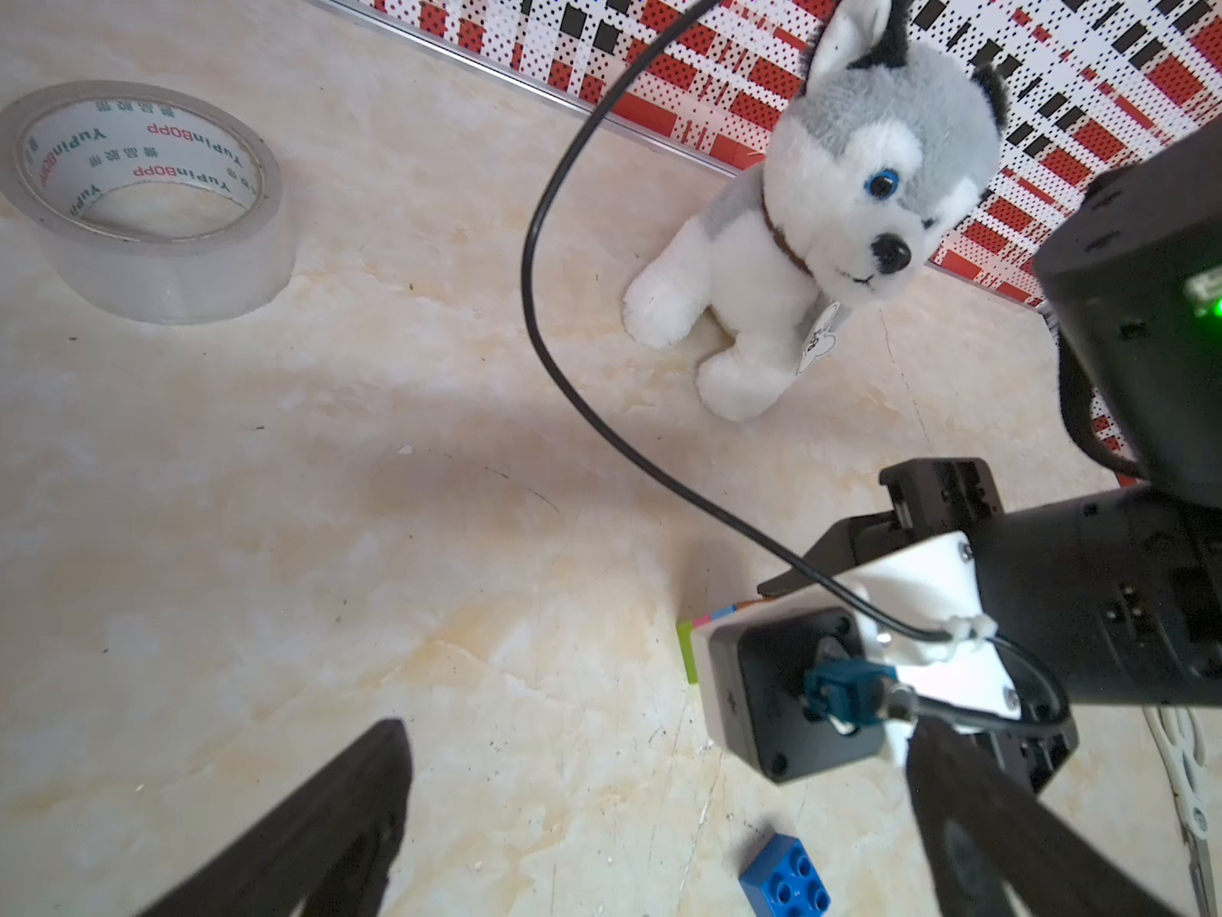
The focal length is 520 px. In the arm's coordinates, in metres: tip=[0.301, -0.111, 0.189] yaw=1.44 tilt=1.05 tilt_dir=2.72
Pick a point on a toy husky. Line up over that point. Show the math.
Toy husky: at (829, 221)
Going straight down, the gripper lands at: (484, 756)
Offset right in the picture ≈ 0.110 m
Offset up in the picture ≈ 0.223 m
Picture right, in the arm's axes = (cos(yaw), sin(yaw)) = (cos(1.44), sin(1.44)) = (0.130, 0.991)
Picture up, in the arm's axes = (-sin(yaw), cos(yaw)) = (-0.991, 0.130)
Move = offset right × picture right + offset up × picture up = 0.110 × (0.130, 0.991) + 0.223 × (-0.991, 0.130) = (-0.207, 0.138) m
Goal = tip + move = (0.301, -0.111) + (-0.207, 0.138) = (0.094, 0.027) m
Length of the move = √((-0.207)² + 0.138²) = 0.249 m
Already lined up (within 0.02 m)? 0.249 ≥ 0.02, so no
